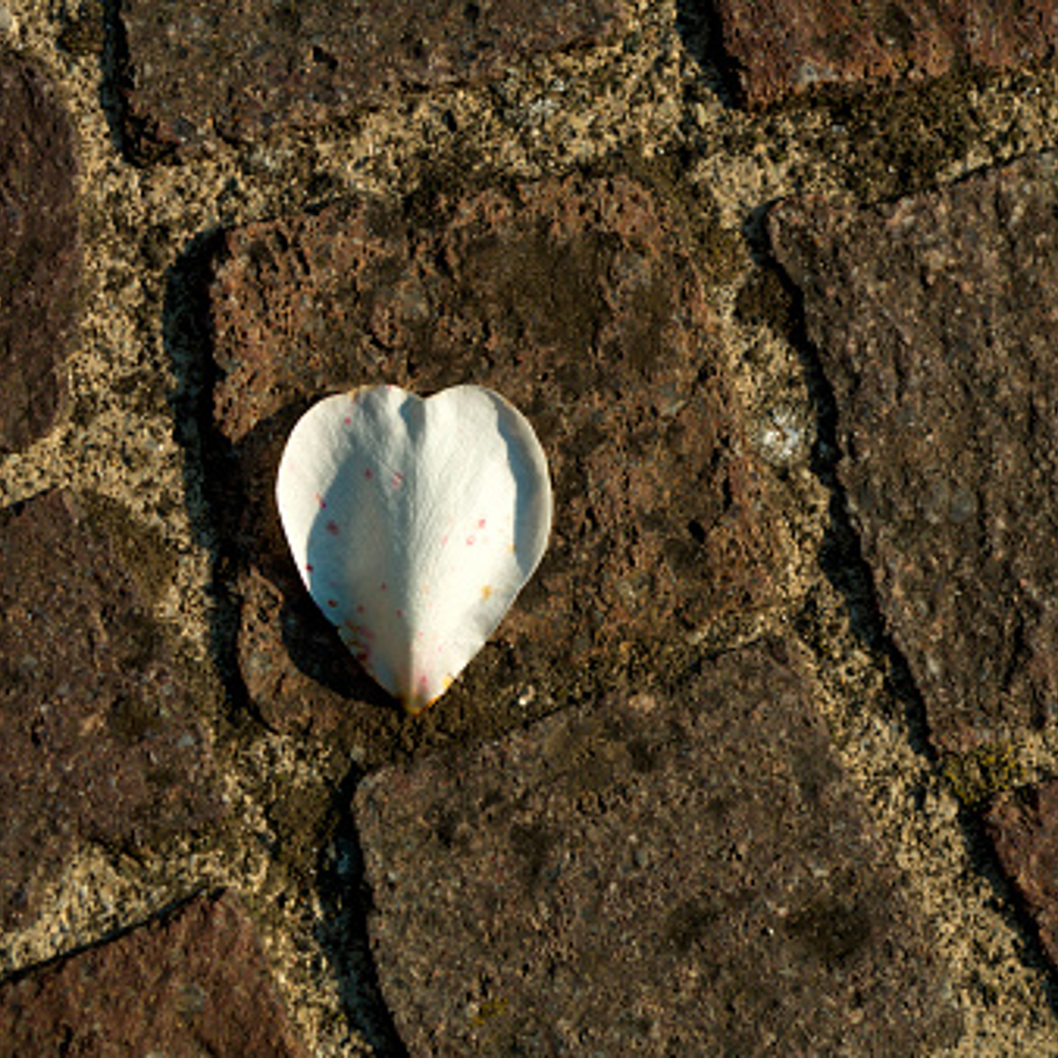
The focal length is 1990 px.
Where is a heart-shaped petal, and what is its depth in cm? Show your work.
Position in the image: (414, 524)
Endpoints: (411, 395), (417, 712)
Size in pixels = sqrt((417 - 411)**2 + (712 - 395)**2) = 317 px
True size ~ 5.1 cm
Depth = focal length * true size / size in pixels = 1990 * 5.1 / 317 = 32.0 cm
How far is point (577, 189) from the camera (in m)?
0.330
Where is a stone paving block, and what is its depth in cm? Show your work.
Position in the image: (511, 336)
Endpoints: (211, 311), (755, 493)
Size in pixels = sqrt((755 - 211)**2 + (493 - 311)**2) = 574 px
True size ~ 9.4 cm
Depth = focal length * true size / size in pixels = 1990 * 9.4 / 574 = 32.6 cm
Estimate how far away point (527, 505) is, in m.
0.321
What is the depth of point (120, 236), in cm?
32.6
